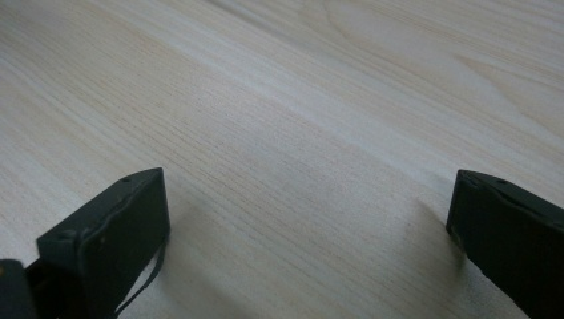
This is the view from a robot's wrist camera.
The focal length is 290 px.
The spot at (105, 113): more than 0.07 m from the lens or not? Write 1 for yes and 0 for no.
1

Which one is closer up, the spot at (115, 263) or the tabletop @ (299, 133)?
the spot at (115, 263)

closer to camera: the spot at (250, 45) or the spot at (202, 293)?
the spot at (202, 293)

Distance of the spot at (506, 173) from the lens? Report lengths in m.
0.107 m

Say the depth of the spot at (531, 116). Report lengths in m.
0.119 m

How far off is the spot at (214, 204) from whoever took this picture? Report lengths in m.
0.102 m

